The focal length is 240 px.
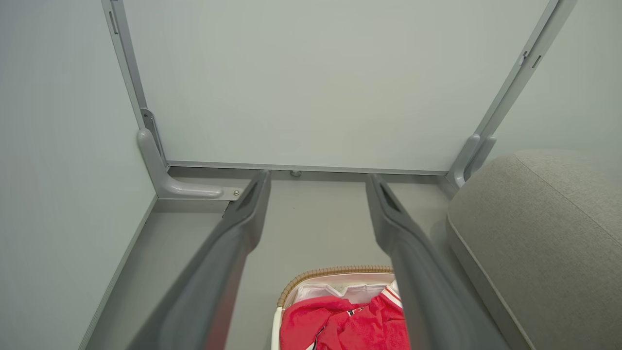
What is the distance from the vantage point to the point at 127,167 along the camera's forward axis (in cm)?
44.0

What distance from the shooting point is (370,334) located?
0.360 metres

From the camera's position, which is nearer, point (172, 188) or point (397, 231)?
point (397, 231)

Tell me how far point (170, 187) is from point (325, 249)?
41.3 cm

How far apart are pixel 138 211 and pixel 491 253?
741mm

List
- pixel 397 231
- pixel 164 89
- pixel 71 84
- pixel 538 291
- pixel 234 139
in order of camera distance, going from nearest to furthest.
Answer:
pixel 397 231 < pixel 71 84 < pixel 538 291 < pixel 164 89 < pixel 234 139

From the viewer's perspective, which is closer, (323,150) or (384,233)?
(384,233)

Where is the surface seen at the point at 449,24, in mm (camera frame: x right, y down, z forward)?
(324, -335, 546)

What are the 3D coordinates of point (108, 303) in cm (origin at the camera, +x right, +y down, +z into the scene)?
(-40.3, 27.3, 43.9)

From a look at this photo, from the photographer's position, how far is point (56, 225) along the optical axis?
28.3 cm

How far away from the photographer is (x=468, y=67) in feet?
2.036

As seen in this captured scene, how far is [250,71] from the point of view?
550 millimetres

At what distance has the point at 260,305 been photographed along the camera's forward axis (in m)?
0.484

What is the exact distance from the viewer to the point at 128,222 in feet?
1.459

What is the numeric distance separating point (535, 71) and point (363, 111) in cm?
51.6

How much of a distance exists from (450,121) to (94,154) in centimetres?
85.3

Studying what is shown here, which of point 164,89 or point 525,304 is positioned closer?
point 525,304

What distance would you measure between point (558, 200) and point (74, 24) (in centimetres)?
79.0

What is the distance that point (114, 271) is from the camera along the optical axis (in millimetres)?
405

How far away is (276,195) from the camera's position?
0.731 meters

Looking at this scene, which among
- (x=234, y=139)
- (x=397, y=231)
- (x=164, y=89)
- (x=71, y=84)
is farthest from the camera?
(x=234, y=139)

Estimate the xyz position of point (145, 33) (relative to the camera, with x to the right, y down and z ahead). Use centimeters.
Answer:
(-34.5, -27.3, 47.0)

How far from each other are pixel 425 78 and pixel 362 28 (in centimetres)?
22.4
